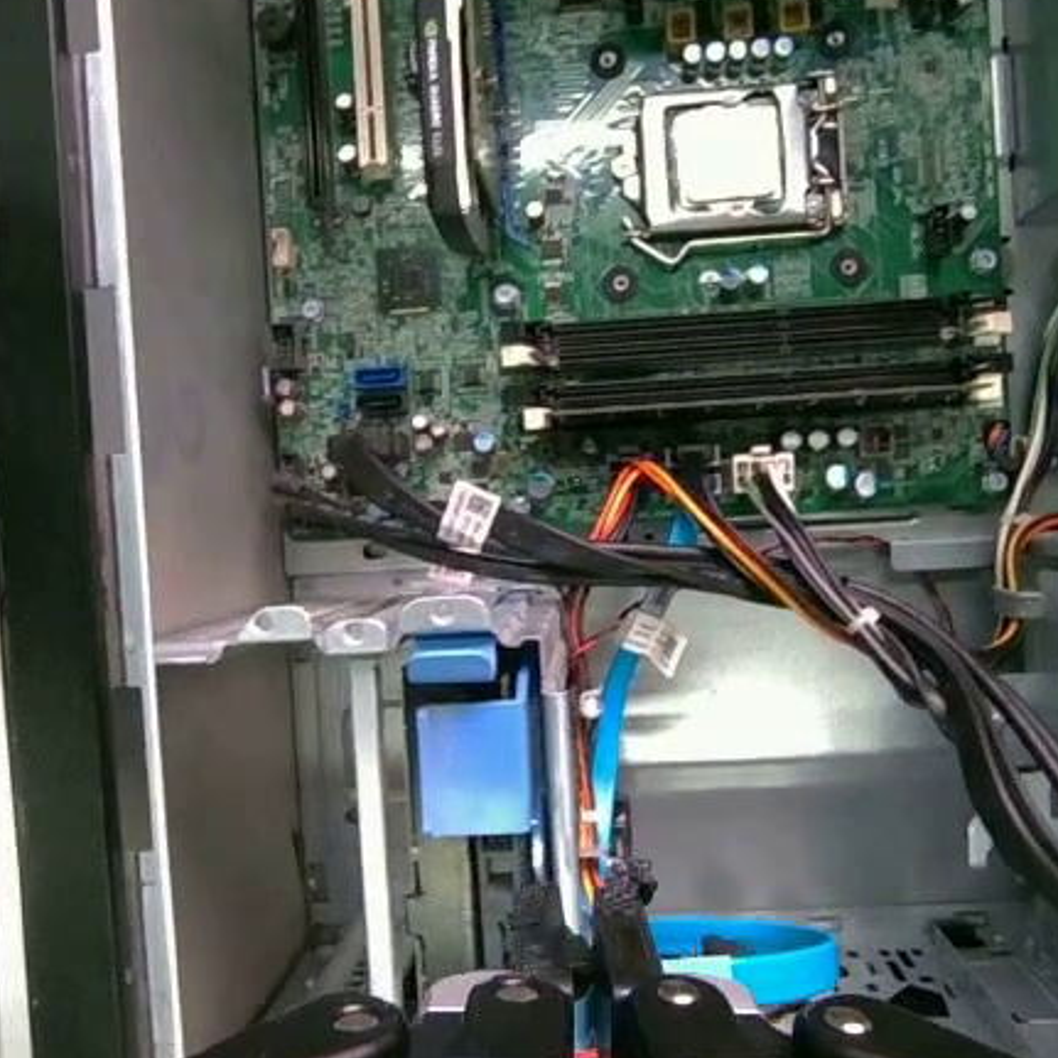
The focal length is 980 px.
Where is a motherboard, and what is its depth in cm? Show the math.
Position in the image: (610, 202)
Endpoints: (268, 236), (1002, 236)
Size in the image = 1002 - 268 = 734 px
Physical size ≈ 24.3 cm
Depth = focal length * physical size / size in the image = 980 * 24.3 / 734 = 32.4 cm
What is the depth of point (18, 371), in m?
0.179
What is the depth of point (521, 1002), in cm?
11.3
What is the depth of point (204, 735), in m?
0.269
